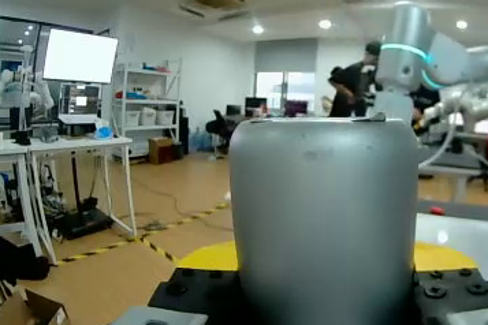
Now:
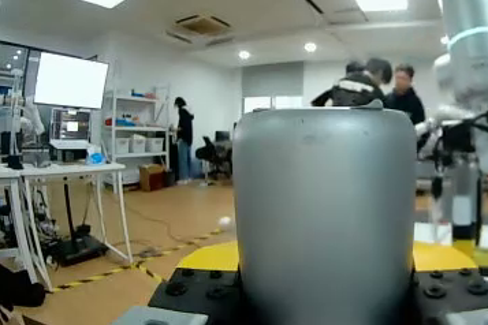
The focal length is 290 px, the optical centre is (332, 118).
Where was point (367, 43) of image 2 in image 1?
[382, 22]
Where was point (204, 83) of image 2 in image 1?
[216, 57]
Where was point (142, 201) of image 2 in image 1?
[150, 174]
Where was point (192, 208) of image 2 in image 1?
[199, 181]
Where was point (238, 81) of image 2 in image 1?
[251, 55]
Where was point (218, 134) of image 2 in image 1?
[228, 108]
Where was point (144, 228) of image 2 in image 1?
[150, 202]
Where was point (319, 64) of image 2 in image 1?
[333, 41]
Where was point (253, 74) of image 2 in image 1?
[267, 49]
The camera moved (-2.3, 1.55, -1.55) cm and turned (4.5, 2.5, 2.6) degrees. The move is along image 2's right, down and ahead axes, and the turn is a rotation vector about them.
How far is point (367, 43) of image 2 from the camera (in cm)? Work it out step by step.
Same point in image 1: (382, 22)
Lens distortion: too large to triangulate
Depth ≈ 462.6 cm
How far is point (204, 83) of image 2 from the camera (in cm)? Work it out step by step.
Same point in image 1: (216, 57)
Lens distortion: too large to triangulate
Depth ≈ 529.9 cm
